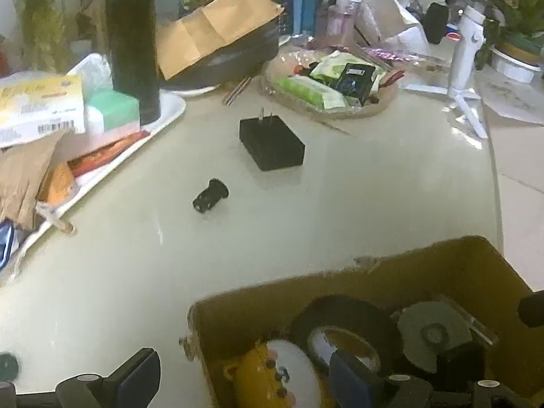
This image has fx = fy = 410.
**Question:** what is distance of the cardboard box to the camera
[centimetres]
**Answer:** 28 centimeters

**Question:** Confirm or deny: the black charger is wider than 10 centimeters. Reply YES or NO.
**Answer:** NO

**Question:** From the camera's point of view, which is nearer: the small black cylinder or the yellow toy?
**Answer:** The yellow toy

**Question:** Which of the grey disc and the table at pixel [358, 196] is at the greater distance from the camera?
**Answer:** The table

